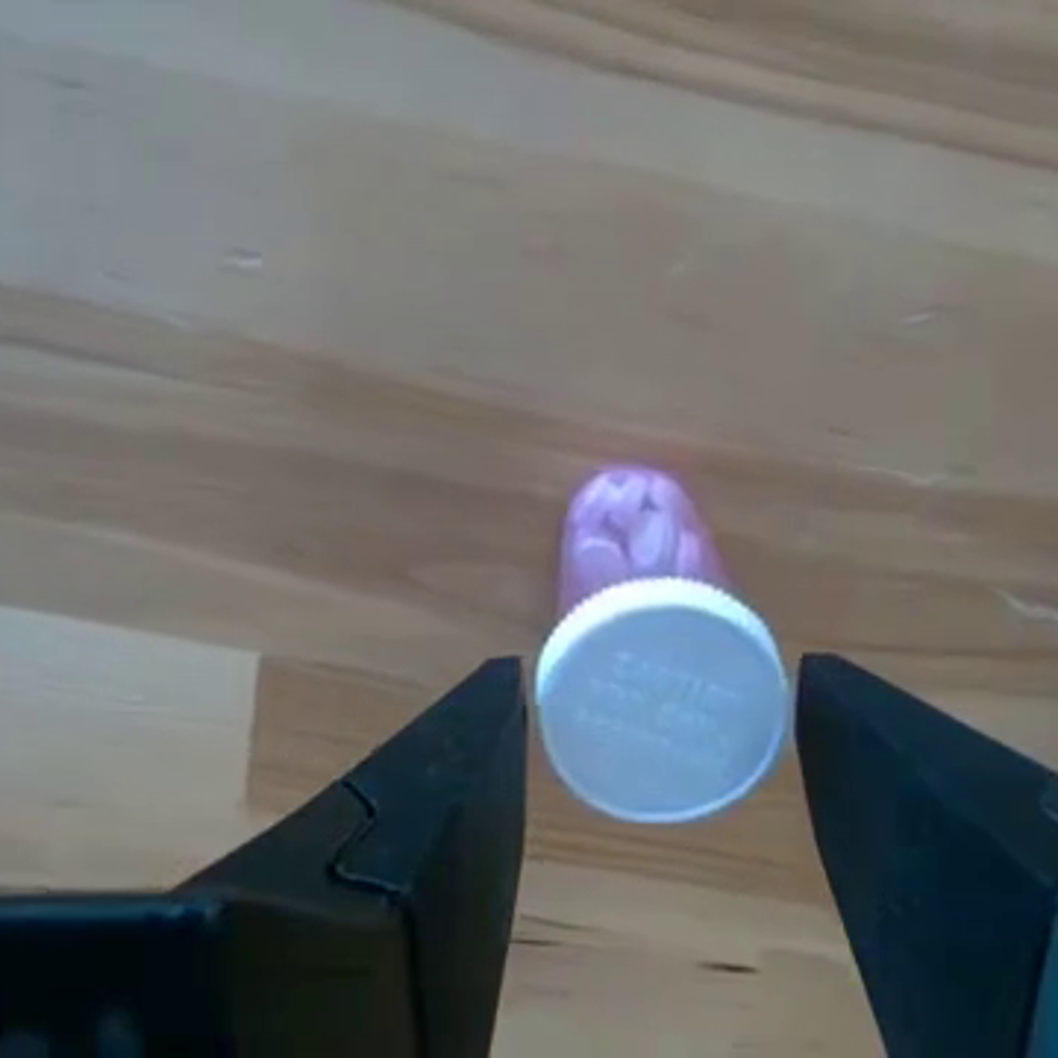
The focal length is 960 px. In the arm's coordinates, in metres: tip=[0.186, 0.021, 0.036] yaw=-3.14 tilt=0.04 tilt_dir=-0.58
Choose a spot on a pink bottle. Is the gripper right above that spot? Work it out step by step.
Pink bottle: pixel (653, 671)
Going straight down, the gripper lands at: (678, 689)
Gap right in the picture ≈ -0.003 m
Gap up in the picture ≈ 0.008 m
Picture right, in the arm's axes = (cos(yaw), sin(yaw)) = (cos(-3.14), sin(-3.14)) = (-1.000, -0.002)
Picture up, in the arm's axes = (-sin(yaw), cos(yaw)) = (0.002, -1.000)
Move = gap right · picture right + gap up · picture up = -0.003 · (-1.000, -0.002) + 0.008 · (0.002, -1.000) = (0.003, -0.008) m
Target = tip + move = (0.186, 0.021) + (0.003, -0.008) = (0.189, 0.013) m
Length of the move = √(0.003² + (-0.008)²) = 0.009 m
Lined up (within 0.02 m)? 0.009 < 0.02, so yes
